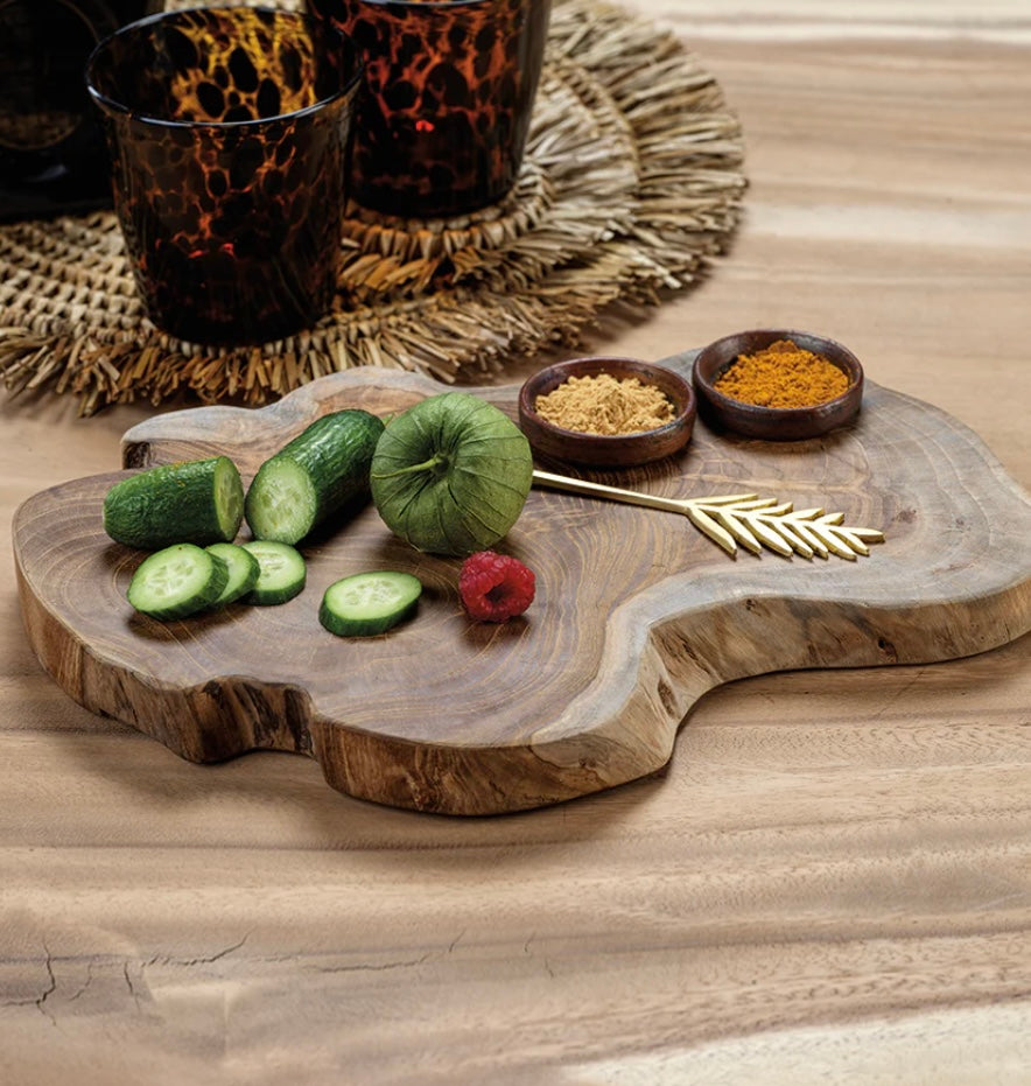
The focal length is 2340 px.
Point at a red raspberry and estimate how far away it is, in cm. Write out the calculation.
Pixel: (495, 586)
Edge pixels: (458, 575), (532, 597)
Size in the image = √((532 − 458)² + (597 − 575)²) = 77 px
True size ≈ 2.3 cm
Depth = focal length × true size / size in the image = 2340 × 2.3 / 77 = 69.9 cm
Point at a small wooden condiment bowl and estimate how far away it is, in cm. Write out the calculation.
Pixel: (603, 442)
Edge pixels: (519, 414), (694, 417)
Size in the image = √((694 − 519)² + (417 − 414)²) = 175 px
True size ≈ 5.7 cm
Depth = focal length × true size / size in the image = 2340 × 5.7 / 175 = 76.2 cm
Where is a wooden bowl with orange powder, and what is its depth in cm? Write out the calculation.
Pixel: (778, 384)
Edge pixels: (693, 380), (862, 387)
Size in the image = √((862 − 693)² + (387 − 380)²) = 169 px
True size ≈ 5.7 cm
Depth = focal length × true size / size in the image = 2340 × 5.7 / 169 = 78.9 cm
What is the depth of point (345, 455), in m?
0.744
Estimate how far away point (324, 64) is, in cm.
85.4
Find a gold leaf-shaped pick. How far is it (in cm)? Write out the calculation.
Pixel: (743, 520)
Edge pixels: (533, 478), (883, 541)
Size in the image = √((883 − 533)² + (541 − 478)²) = 356 px
True size ≈ 11.2 cm
Depth = focal length × true size / size in the image = 2340 × 11.2 / 356 = 73.6 cm
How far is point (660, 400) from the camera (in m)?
0.781
